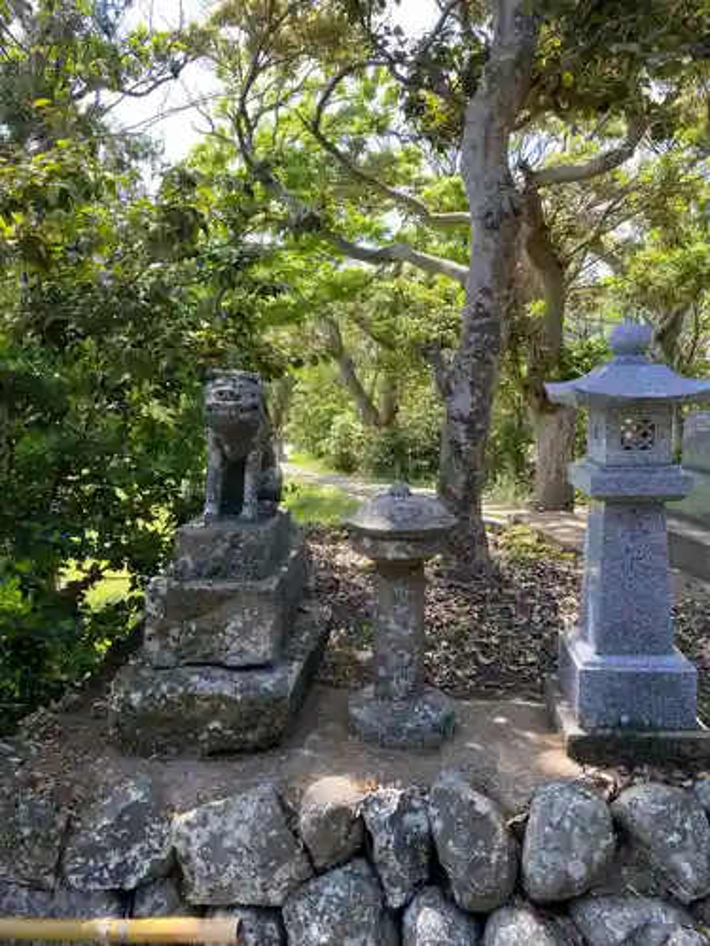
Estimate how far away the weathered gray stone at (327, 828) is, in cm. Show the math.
Opposite edges: (328, 776), (328, 868)
True span ~ 39.2 cm
Span in pixels = 868 - 776 = 92 px
Focal length ~ 760 px
Distance = focal length * true span / span in pixels = 760 * 39.2 / 92 = 323.8 cm
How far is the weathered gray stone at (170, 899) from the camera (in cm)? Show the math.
Opposite edges: (131, 912), (198, 911)
True span ~ 28.7 cm
Span in pixels = sqrt((198 - 131)**2 + (912 - 911)**2) = 67 px
Distance = focal length * true span / span in pixels = 760 * 28.7 / 67 = 325.6 cm
